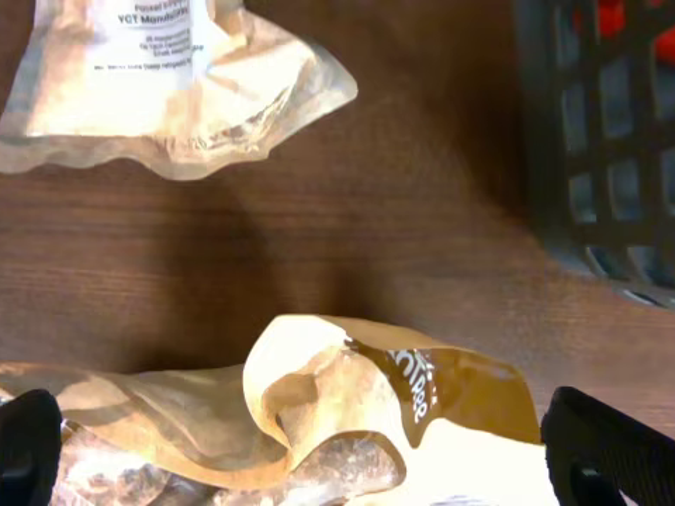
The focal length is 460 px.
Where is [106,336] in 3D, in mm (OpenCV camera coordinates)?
(-100, 36, 193)

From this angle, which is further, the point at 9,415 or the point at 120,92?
the point at 120,92

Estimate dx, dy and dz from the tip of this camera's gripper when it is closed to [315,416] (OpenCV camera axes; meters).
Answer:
(-0.004, 0.027, 0.075)

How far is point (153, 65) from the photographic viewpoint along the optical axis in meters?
0.168

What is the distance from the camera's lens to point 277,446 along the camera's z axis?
0.167 m

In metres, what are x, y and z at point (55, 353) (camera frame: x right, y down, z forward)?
(-0.120, 0.043, 0.188)

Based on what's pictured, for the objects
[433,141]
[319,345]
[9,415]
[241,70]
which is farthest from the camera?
[433,141]

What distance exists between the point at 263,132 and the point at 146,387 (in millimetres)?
99

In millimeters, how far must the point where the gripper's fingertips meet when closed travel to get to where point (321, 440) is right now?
75

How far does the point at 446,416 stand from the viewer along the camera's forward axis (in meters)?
0.197

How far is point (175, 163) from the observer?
0.172m

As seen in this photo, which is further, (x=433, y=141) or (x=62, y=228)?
(x=433, y=141)

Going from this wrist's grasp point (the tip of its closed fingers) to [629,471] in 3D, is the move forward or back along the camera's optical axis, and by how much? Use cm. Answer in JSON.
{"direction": "back", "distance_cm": 2.4}

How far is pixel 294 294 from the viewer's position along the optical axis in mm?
211

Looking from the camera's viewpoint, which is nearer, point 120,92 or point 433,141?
point 120,92

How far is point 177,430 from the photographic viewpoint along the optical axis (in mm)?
152

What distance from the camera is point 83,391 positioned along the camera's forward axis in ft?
0.439

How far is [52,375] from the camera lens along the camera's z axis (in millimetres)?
129

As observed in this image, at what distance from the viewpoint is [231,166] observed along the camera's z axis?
20.7cm

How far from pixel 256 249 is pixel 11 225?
0.103 metres

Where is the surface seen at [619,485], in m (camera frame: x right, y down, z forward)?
(0.045, 0.037, 0.073)

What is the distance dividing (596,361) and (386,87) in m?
0.181

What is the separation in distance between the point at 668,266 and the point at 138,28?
7.96 inches

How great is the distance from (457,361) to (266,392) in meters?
0.077

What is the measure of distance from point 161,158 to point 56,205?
0.058m

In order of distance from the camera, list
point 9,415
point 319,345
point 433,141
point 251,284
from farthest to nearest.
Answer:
1. point 433,141
2. point 251,284
3. point 319,345
4. point 9,415

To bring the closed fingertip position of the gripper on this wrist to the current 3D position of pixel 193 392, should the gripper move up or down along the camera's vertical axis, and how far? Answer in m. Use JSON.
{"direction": "down", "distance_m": 0.021}
